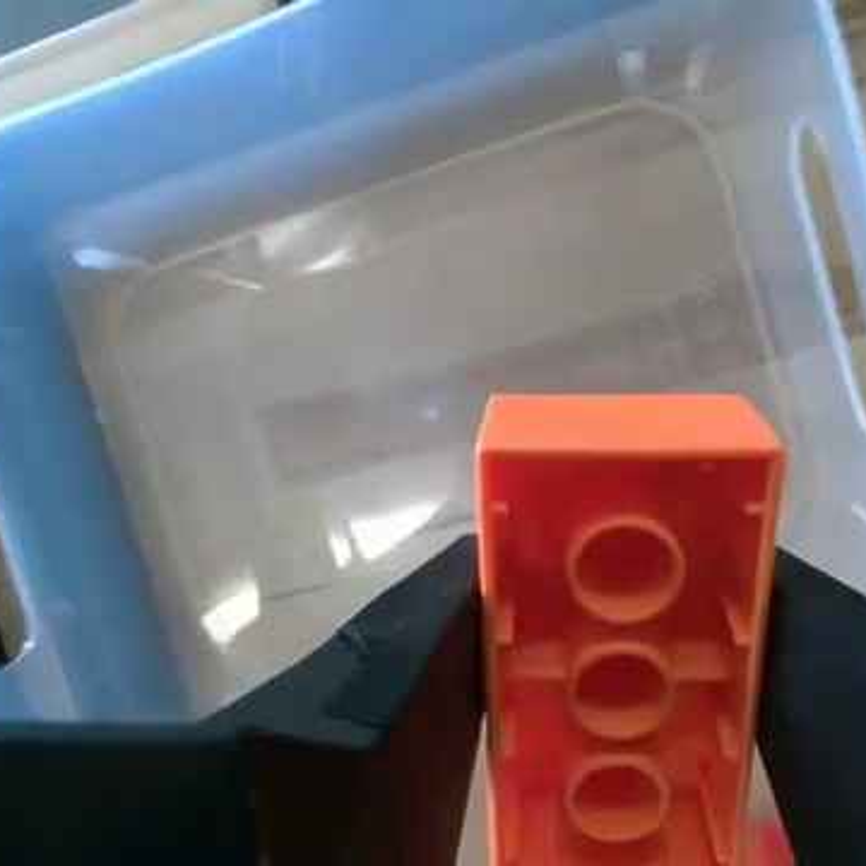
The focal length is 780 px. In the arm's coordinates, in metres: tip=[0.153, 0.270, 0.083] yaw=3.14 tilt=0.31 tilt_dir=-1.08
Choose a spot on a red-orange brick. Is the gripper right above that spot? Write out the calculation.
Red-orange brick: at (626, 566)
Spot straight below the gripper: (621, 576)
Gap right in the image ≈ 0.002 m
Gap up in the image ≈ 0.008 m
Image right, in the arm's axes = (cos(yaw), sin(yaw)) = (cos(3.14), sin(3.14)) = (-1.000, 0.002)
Image up, in the arm's axes = (-sin(yaw), cos(yaw)) = (-0.002, -1.000)
Move = gap right × image right + gap up × image up = 0.002 × (-1.000, 0.002) + 0.008 × (-0.002, -1.000) = (-0.002, -0.008) m
New position = tip + move = (0.153, 0.270) + (-0.002, -0.008) = (0.151, 0.262) m
Distance to move = √((-0.002)² + (-0.008)²) = 0.008 m
Lined up (within 0.02 m)? 0.008 < 0.02, so yes
